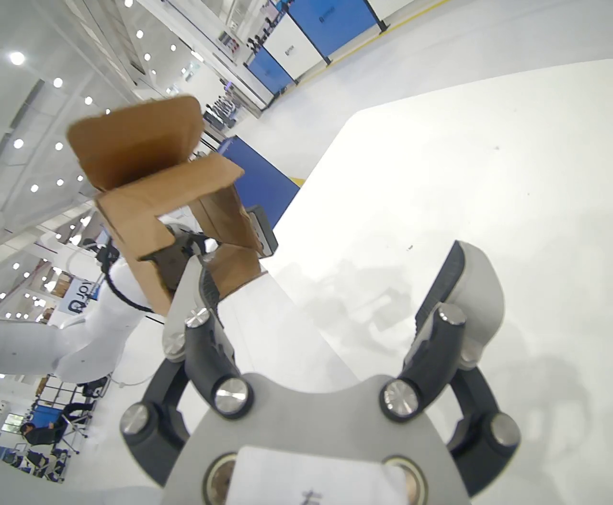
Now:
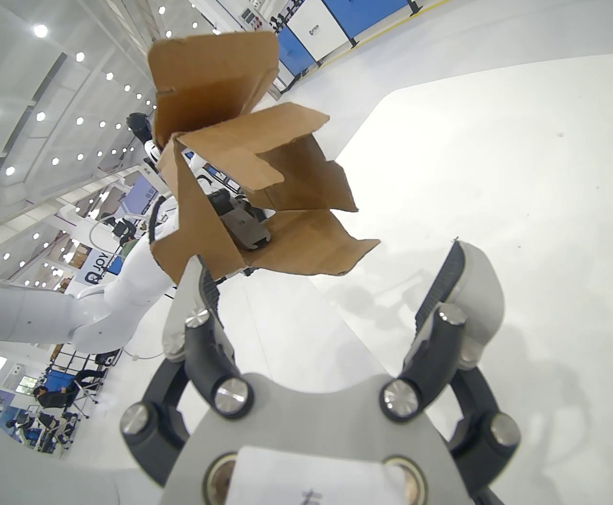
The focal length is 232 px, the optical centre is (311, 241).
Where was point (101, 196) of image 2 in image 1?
[83, 221]
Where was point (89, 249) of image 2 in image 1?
[71, 277]
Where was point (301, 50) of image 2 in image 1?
[278, 70]
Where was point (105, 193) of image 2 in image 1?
[87, 218]
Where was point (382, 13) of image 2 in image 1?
[353, 33]
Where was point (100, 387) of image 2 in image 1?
[89, 420]
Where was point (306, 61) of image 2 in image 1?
[283, 80]
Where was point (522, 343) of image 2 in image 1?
hidden
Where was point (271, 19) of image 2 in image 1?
[248, 40]
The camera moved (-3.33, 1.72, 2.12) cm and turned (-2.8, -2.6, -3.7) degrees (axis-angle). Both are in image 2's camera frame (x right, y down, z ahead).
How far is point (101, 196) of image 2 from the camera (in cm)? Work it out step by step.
Match in image 1: (83, 221)
Lens distortion: too large to triangulate
Estimated depth ≈ 507.5 cm
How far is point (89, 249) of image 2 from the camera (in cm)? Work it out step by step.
Match in image 1: (71, 277)
Lens distortion: too large to triangulate
Estimated depth ≈ 435.4 cm
